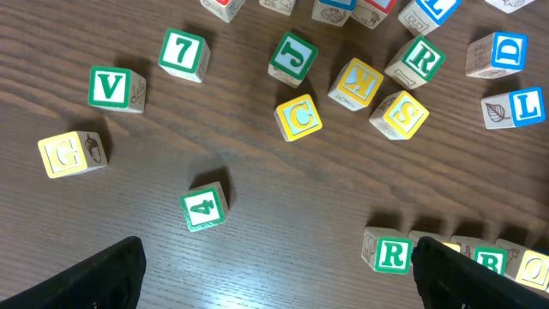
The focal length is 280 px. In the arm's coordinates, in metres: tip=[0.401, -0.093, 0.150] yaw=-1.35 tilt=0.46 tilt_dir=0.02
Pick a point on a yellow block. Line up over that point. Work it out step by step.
Yellow block: pixel (298, 118)
Where the gripper would land: (258, 191)
Gap right in the picture ~ 0.030 m
Gap up in the picture ~ 0.062 m
Picture right, in the arm's axes = (cos(yaw), sin(yaw)) = (cos(-1.35), sin(-1.35)) = (0.219, -0.976)
Picture up, in the arm's axes = (-sin(yaw), cos(yaw)) = (0.976, 0.219)
Move = gap right * picture right + gap up * picture up = 0.030 * (0.219, -0.976) + 0.062 * (0.976, 0.219) = (0.067, -0.016) m
Goal = tip + move = (0.401, -0.093) + (0.067, -0.016) = (0.468, -0.109) m
Distance to move = sqrt(0.067**2 + (-0.016)**2) = 0.069 m
Lined up already (within 0.02 m)? 0.069 >= 0.02, so no
